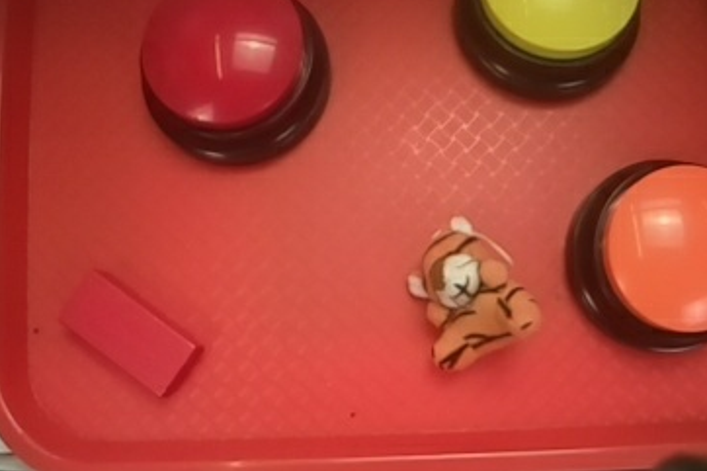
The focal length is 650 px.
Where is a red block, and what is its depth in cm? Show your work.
Pixel: (106, 317)
Endpoints: (75, 293), (183, 374)
Size in pixels = sqrt((183 - 75)**2 + (374 - 293)**2) = 135 px
True size ~ 6.0 cm
Depth = focal length * true size / size in pixels = 650 * 6.0 / 135 = 28.9 cm
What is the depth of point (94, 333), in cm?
27.7
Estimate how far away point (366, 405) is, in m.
0.291
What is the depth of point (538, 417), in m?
0.292
